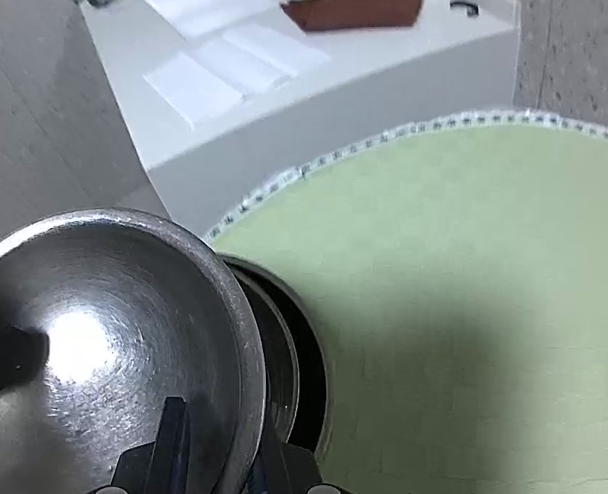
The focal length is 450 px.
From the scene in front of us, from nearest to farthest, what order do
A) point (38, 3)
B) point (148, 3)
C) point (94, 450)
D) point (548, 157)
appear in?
point (94, 450) < point (548, 157) < point (148, 3) < point (38, 3)

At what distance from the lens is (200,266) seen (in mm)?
121

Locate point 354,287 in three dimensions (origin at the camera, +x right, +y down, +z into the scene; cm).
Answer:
(2.8, 2.2, 24.8)

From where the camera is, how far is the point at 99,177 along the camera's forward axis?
5.192 feet

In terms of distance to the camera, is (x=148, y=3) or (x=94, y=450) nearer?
(x=94, y=450)

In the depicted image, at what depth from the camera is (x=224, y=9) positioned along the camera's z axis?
748mm

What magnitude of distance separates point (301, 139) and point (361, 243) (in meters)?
0.30

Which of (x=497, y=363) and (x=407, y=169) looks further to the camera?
(x=407, y=169)

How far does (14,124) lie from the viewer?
1.27 m

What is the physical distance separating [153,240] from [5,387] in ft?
0.25

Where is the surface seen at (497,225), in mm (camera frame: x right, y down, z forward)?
(121, -16, 260)

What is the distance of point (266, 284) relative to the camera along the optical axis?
7.17 inches

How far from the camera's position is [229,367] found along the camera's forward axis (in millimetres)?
118

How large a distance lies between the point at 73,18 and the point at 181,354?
4.718 ft

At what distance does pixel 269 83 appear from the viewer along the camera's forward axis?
531 mm

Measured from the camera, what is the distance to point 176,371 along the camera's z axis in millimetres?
133

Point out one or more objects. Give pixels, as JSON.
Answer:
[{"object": "deeper steel bowl", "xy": [293, 355]}]

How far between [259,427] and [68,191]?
172.7 cm
